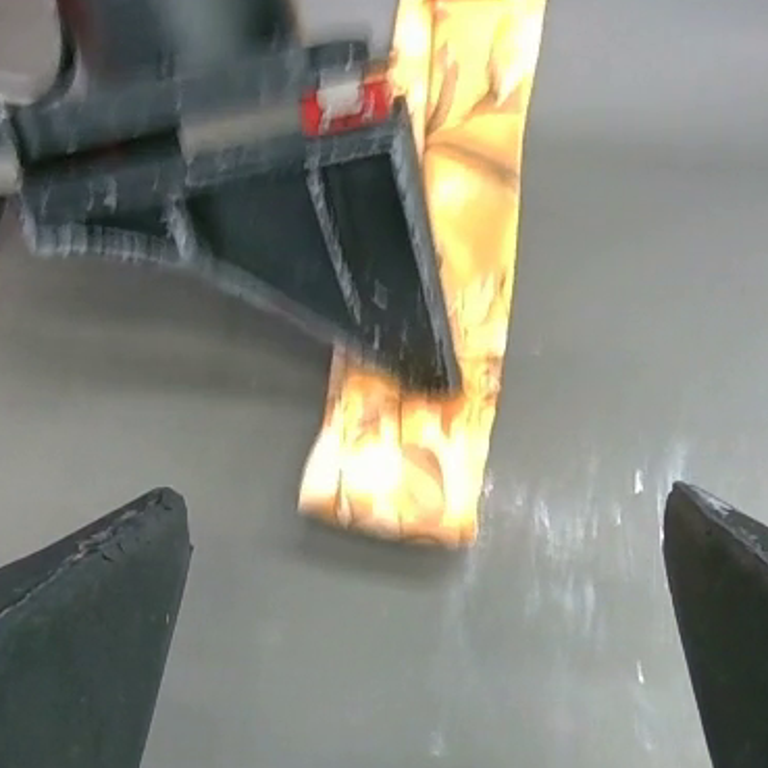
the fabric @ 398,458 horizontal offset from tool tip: left: 6 millimetres
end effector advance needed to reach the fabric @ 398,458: 46 millimetres
